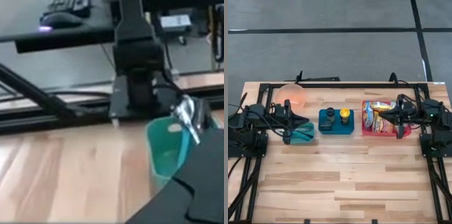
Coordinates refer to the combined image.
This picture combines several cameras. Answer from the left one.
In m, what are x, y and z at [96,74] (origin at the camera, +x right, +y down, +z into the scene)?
(-0.109, -0.291, 3.100)

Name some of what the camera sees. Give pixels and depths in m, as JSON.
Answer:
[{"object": "metal utensil", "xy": [190, 117], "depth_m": 0.569}]

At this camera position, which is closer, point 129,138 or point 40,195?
point 40,195

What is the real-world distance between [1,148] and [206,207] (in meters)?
0.697

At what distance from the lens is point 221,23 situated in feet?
5.514

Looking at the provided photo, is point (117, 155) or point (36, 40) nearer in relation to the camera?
point (117, 155)

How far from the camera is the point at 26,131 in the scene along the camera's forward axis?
2.509ft

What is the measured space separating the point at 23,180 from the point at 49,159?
2.20 inches

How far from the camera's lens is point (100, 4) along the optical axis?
53.92 inches

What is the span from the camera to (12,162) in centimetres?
67.7

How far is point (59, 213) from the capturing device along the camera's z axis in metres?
0.540

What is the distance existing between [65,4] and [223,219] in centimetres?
132.2

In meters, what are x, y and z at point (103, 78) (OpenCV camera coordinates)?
(-0.053, -0.258, 3.031)

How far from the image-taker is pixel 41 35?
3.783 ft

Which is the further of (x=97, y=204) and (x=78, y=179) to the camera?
(x=78, y=179)

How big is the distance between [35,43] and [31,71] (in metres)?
2.149

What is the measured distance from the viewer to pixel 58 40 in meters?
1.154

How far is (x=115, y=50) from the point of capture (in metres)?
0.677
